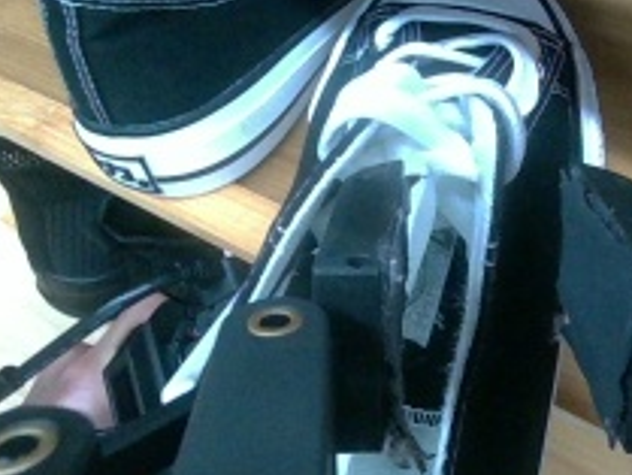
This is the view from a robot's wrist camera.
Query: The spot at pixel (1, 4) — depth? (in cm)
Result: 33.1cm
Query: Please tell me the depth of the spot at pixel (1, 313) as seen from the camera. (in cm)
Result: 46.5cm
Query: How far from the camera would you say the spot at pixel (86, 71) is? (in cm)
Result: 19.3cm
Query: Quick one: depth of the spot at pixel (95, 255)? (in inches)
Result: 15.4in
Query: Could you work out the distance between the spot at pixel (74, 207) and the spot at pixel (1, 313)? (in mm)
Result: 134mm
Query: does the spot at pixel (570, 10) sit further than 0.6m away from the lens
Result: no
